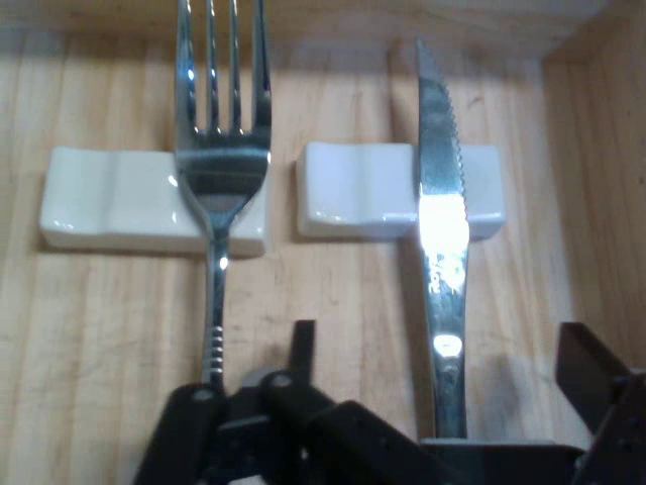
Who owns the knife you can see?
I can't tell from the photo.

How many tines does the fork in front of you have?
It has four tines.

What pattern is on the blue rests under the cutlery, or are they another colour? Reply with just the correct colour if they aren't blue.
White

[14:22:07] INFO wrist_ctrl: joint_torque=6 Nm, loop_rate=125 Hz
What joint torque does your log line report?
The log reports a joint torque of 6 Nm.

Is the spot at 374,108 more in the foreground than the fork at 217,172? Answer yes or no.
no

